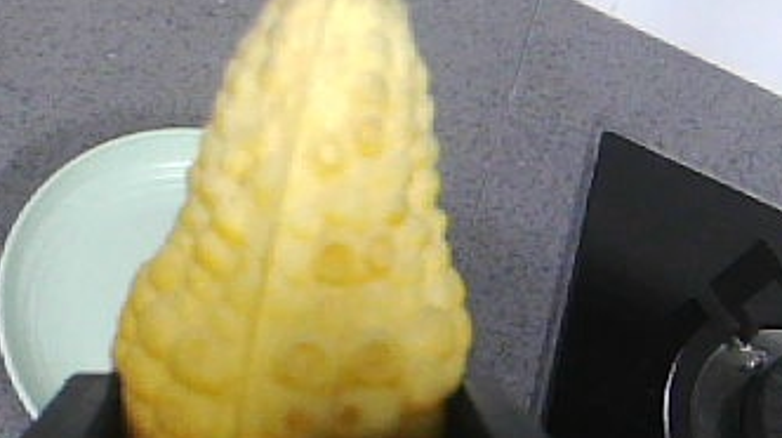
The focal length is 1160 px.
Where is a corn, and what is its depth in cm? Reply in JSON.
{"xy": [295, 326], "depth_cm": 9.9}
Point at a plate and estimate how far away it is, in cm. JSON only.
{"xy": [102, 217], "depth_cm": 55.2}
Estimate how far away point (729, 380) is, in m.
0.590
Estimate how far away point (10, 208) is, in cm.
55.5
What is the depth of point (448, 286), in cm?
10.9
